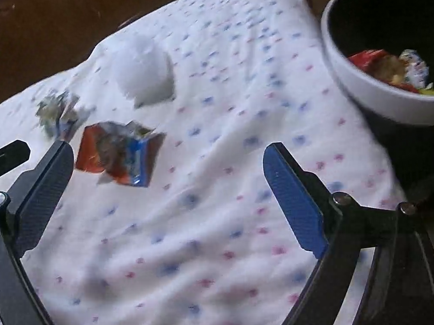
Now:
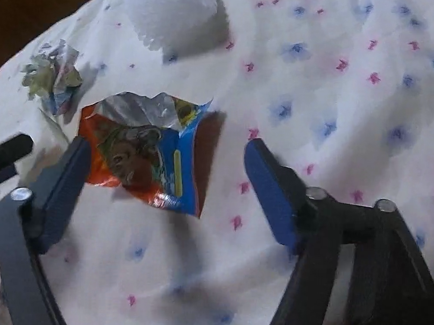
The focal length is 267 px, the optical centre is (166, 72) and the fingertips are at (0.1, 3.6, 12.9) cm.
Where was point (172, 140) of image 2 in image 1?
[135, 145]
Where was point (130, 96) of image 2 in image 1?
[113, 123]
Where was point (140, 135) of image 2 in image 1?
[118, 140]
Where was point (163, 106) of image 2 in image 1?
[132, 130]
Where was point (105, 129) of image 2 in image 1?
[100, 134]
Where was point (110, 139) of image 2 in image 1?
[102, 140]
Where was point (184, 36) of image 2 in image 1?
[147, 93]
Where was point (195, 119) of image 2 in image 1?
[148, 136]
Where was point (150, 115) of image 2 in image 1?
[124, 131]
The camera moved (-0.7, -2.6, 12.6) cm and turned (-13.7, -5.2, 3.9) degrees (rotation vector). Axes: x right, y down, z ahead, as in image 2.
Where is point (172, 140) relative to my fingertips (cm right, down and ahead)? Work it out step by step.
In image 1: (135, 145)
Lens distortion: small
Corrected for the turn = (135, 145) rotated by (13.7, 5.2, -3.9) degrees = (163, 80)
Shift in y = 80 - 140 = -60 px
Pixels from centre = 80 - 72 = 8 px
Depth = (focal length · move down - pixels from centre · move ahead) / shift = (267 · (-2.6) - 8 · 12.6) / (-60) = (-694.2 - 100.8) / (-60) = -795 / (-60) = 13.2 cm
Right of the camera = (x - centre x) · depth / focal length = (172 - 166) · 13.2 / 267 = 0.3 cm
Down from the camera = (y - centre y) · depth / focal length = (140 - 72) · 13.2 / 267 = 3.4 cm
Offset = (right, down, depth) - fingertips = (0.3, 3.4, 13.2) - (0.1, 3.6, 12.9) = (0.2, -0.2, 0.3) cm
Would closing now pinch that exact spot? yes
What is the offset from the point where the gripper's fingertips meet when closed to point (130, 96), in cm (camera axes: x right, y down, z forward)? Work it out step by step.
In image 1: (113, 123)
Lens distortion: small
Corrected for the turn = (113, 123) rotated by (13.7, 5.2, -3.9) degrees = (140, 61)
Shift in y = 61 - 96 = -35 px
Pixels from centre = 61 - 72 = -11 px
Depth = (focal length · move down - pixels from centre · move ahead) / shift = (267 · (-2.6) - (-11) · 12.6) / (-35) = (-694.2 - (-138.6)) / (-35) = -555.6 / (-35) = 15.9 cm
Right of the camera = (x - centre x) · depth / focal length = (130 - 166) · 15.9 / 267 = -2.1 cm
Down from the camera = (y - centre y) · depth / focal length = (96 - 72) · 15.9 / 267 = 1.4 cm
Offset = (right, down, depth) - fingertips = (-2.1, 1.4, 15.9) - (0.1, 3.6, 12.9) = (-2.2, -2.2, 3.0) cm
Would closing now pinch that exact spot? no
